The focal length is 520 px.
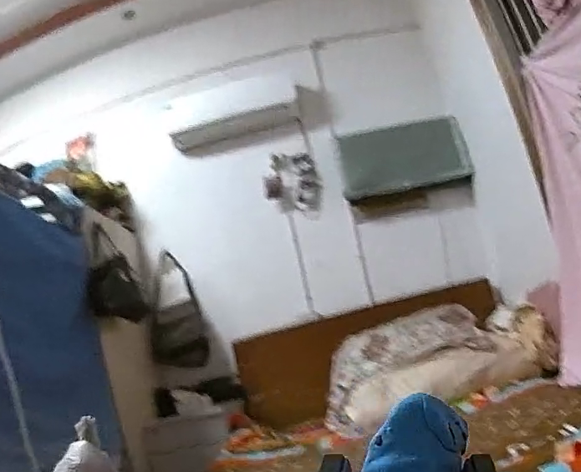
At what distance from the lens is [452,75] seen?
2.75 m

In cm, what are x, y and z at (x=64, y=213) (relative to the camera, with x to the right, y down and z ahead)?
(-98.0, -13.3, 208.4)

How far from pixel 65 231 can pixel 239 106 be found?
1333 millimetres

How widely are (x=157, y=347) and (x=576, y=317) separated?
208.8 centimetres

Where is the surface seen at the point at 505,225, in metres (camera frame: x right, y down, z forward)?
(1.062, -0.078, 2.424)

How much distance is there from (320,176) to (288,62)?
831mm

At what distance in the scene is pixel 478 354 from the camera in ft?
6.67

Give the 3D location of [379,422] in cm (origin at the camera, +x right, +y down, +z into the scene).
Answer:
(33.7, 72.0, 188.3)

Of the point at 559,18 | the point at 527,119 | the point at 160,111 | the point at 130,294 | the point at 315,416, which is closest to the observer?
the point at 559,18

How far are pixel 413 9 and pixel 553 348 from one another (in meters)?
2.40

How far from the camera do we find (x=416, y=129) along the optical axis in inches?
113.75

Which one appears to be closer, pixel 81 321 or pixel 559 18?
pixel 559 18

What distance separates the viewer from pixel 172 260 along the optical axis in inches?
115.69

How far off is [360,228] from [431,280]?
1.606 ft

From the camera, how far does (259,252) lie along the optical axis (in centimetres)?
290.0

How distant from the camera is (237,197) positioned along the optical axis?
9.817 ft

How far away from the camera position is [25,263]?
164.3cm

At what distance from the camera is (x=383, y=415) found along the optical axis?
6.254ft

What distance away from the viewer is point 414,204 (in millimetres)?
2868

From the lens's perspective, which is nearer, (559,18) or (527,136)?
(559,18)

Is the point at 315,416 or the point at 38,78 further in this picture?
the point at 38,78

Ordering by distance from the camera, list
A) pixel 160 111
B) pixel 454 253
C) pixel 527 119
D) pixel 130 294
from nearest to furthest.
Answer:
pixel 527 119, pixel 130 294, pixel 454 253, pixel 160 111

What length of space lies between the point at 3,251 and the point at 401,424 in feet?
5.67
